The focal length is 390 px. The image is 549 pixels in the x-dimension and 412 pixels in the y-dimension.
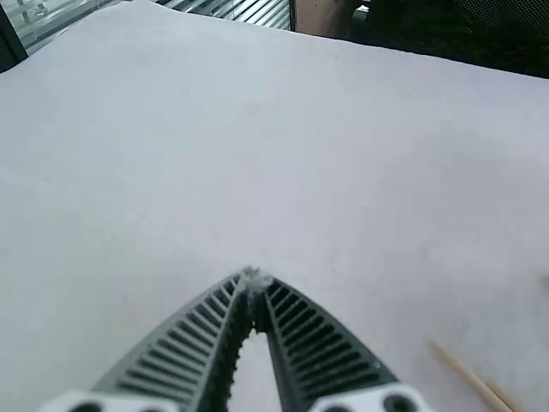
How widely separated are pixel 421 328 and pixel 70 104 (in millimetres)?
318

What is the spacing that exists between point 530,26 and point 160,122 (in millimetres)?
512

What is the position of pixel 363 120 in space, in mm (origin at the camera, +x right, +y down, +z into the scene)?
(78, -66, 316)

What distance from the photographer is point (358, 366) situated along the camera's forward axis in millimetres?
90

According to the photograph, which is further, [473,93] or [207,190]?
[473,93]

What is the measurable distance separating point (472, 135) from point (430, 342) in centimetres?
17.3

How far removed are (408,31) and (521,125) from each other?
344 millimetres

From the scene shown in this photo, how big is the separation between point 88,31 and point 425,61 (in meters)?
0.34

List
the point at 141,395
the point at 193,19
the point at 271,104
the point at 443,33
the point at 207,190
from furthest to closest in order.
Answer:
1. the point at 443,33
2. the point at 193,19
3. the point at 271,104
4. the point at 207,190
5. the point at 141,395

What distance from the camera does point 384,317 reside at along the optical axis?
0.21 m

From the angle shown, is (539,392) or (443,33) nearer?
(539,392)

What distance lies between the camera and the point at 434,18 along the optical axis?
22.30 inches

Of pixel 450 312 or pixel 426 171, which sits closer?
pixel 450 312

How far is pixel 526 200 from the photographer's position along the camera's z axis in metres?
0.26

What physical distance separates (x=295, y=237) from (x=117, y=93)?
0.21m

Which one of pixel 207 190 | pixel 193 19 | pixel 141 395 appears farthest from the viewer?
pixel 193 19

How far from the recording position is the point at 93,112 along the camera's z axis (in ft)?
1.07

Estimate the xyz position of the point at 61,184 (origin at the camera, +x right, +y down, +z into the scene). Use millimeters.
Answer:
(-146, -12, 278)

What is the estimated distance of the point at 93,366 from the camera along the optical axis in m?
0.20

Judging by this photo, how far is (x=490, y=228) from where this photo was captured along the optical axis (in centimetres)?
24.9

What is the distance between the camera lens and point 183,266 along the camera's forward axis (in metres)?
0.24

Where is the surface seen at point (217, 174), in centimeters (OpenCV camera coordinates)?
(-3.6, -2.0, 28.1)

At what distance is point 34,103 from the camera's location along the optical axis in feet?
1.10
